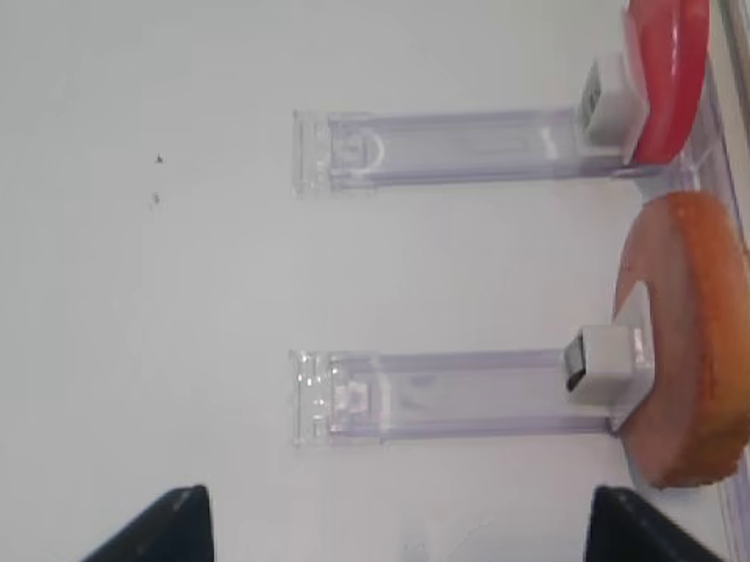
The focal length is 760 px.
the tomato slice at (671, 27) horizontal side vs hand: right
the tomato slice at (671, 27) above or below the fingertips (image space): above
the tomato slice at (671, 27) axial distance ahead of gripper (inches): 7.6
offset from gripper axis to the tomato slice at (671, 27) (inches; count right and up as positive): [3.9, 2.9]
